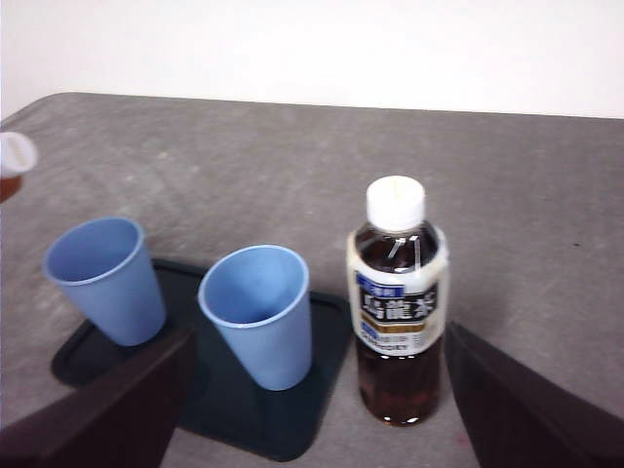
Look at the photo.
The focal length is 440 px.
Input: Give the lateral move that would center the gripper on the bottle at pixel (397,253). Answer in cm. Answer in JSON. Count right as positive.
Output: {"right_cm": 3.9}
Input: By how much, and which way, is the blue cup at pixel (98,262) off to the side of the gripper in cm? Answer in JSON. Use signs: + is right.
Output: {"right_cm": -19.3}
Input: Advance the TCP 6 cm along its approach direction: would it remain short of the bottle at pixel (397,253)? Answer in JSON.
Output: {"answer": true}
